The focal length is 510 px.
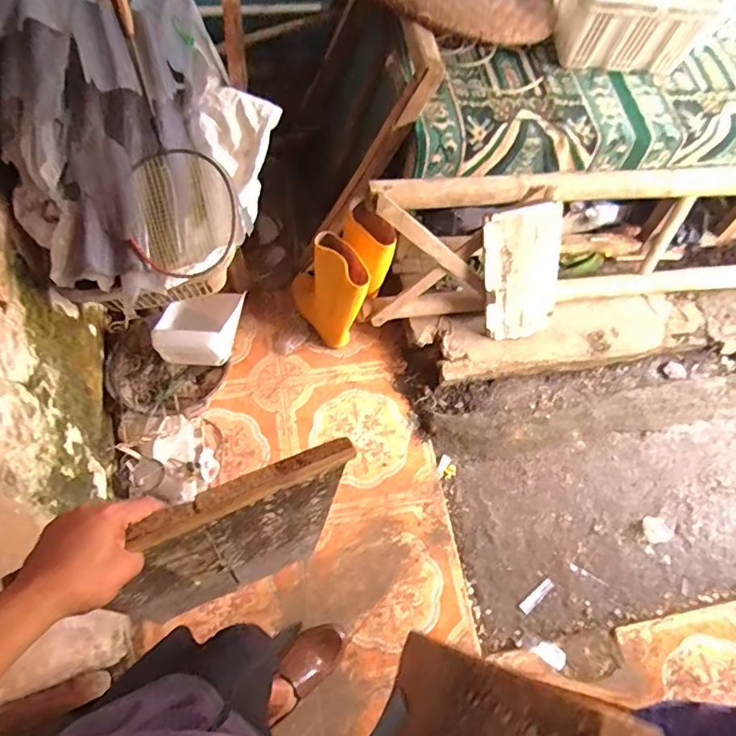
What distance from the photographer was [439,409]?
4.866 feet

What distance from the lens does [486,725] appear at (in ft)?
1.933

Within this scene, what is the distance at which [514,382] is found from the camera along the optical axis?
60.80 inches

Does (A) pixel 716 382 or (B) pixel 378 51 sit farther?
(A) pixel 716 382

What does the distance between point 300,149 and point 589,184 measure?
0.887m

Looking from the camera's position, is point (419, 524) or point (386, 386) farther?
point (386, 386)

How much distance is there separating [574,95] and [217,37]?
3.272 feet

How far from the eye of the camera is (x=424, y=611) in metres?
1.276

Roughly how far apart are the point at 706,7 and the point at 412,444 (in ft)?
4.203

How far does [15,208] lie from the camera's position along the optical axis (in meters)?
0.973

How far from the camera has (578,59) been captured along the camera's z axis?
4.140 feet

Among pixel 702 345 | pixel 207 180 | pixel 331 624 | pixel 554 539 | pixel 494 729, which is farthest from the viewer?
pixel 702 345

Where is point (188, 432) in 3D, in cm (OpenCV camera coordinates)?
(-50.1, 18.1, 141.2)

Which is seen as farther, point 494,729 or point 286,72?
point 286,72

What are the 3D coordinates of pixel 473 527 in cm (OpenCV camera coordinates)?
(29.4, 44.4, 140.6)

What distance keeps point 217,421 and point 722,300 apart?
160.8 cm

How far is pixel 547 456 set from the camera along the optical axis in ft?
4.950

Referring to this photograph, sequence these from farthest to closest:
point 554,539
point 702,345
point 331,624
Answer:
point 702,345
point 554,539
point 331,624

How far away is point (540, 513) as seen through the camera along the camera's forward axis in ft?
4.733

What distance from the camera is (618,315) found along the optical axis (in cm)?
155.6

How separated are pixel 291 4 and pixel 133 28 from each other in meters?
0.716

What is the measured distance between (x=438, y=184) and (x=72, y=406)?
0.945m

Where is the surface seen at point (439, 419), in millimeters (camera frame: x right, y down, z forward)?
(207, 149, 1475)
